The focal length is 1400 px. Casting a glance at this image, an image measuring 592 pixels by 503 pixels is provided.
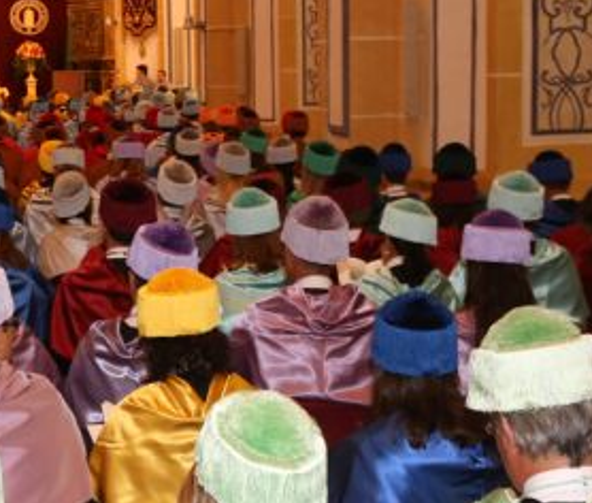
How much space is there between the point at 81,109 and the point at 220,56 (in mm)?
2714

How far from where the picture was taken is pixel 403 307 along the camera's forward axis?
4191 mm

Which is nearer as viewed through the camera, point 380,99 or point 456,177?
point 456,177

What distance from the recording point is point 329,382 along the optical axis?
5630 millimetres

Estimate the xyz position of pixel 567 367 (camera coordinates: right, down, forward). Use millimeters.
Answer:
(576, 248, 3075)

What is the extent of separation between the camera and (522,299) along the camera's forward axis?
5924 millimetres

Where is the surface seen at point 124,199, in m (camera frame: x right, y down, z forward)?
(-0.94, -0.29, 7.68)

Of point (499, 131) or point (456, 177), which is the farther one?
point (499, 131)

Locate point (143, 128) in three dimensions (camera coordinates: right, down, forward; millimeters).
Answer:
(-1707, -1376, 15672)

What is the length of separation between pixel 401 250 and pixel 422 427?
2615 millimetres

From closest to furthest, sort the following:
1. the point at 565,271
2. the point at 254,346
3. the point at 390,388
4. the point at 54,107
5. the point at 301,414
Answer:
the point at 301,414
the point at 390,388
the point at 254,346
the point at 565,271
the point at 54,107

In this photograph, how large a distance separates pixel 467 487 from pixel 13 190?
8.70m

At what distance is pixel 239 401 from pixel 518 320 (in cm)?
72

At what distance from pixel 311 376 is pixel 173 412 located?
1.24m

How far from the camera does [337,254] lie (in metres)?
6.31

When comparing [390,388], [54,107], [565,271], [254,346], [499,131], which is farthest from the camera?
[54,107]

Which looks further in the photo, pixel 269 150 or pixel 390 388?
pixel 269 150

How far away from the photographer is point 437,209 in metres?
8.96

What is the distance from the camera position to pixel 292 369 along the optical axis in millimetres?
5634

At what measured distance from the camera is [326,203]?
21.0 feet

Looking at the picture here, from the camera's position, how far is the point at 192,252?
616 centimetres

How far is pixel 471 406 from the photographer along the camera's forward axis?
10.4 feet

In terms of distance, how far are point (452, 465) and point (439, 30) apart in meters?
8.01
